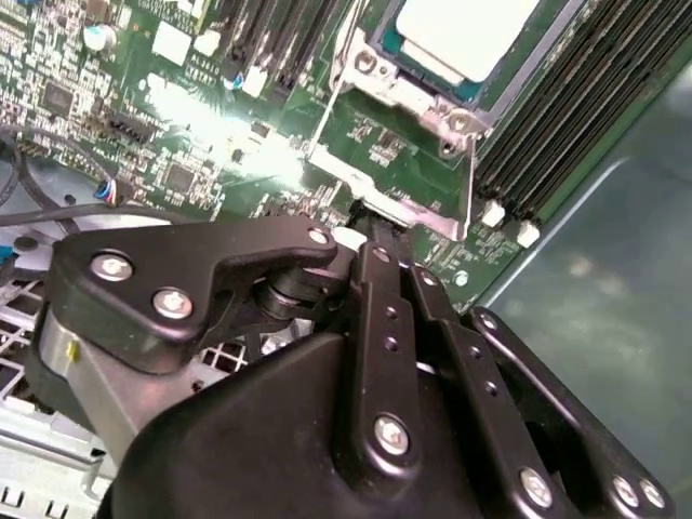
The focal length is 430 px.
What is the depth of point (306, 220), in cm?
12.3
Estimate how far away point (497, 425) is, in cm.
7.7
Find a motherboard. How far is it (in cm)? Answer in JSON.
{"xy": [460, 116], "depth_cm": 18.3}
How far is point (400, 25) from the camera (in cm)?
16.3
